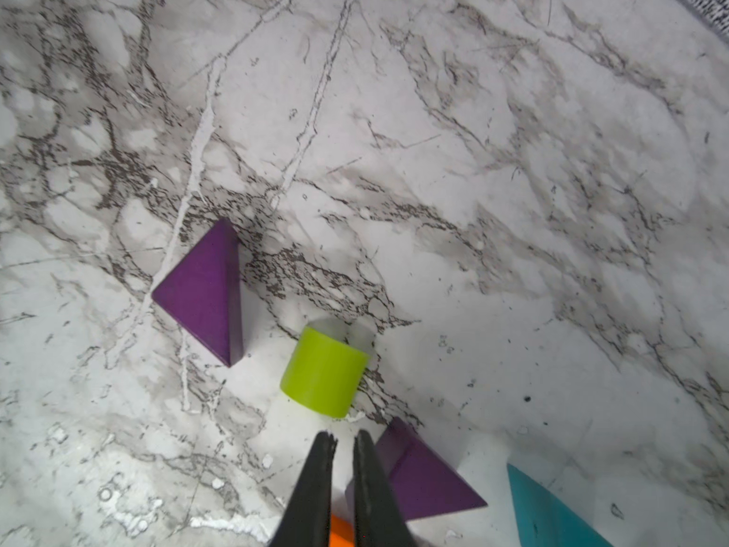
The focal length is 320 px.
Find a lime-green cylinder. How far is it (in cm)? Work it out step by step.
Location: (323, 372)
Endpoints: (290, 358), (357, 390)
Apparent size = sqrt((357 - 290)**2 + (390 - 358)**2) = 74 px
Physical size ~ 3.3 cm
Depth = focal length * physical size / apparent size = 320 * 3.3 / 74 = 14.3 cm
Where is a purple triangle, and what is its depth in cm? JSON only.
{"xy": [425, 478], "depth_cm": 13.0}
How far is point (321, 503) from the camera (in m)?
0.07
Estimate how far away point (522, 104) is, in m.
0.19
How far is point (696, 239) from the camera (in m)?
0.19
